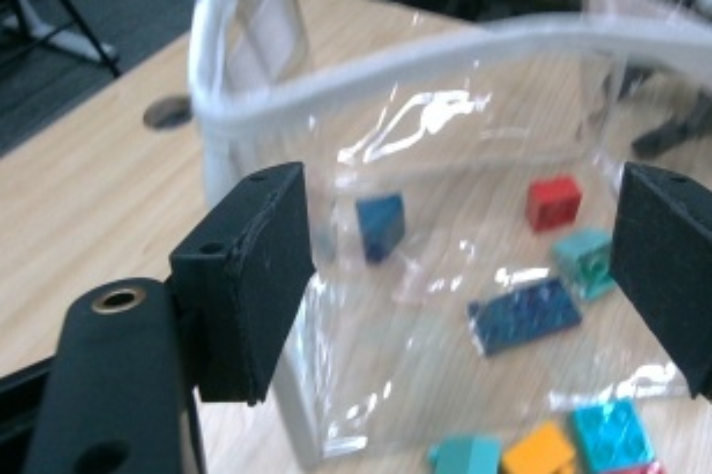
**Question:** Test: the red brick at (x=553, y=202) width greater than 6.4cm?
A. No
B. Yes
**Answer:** A.

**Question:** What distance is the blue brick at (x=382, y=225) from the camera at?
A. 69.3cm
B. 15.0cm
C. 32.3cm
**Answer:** C.

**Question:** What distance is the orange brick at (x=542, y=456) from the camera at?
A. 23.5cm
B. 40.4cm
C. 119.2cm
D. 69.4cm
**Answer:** A.

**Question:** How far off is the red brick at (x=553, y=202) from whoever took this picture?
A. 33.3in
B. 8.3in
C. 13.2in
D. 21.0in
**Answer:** C.

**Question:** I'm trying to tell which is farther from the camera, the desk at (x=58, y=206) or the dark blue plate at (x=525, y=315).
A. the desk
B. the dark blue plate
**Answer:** A.

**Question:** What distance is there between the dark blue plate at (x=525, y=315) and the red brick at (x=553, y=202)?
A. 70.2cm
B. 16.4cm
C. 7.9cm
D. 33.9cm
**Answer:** C.

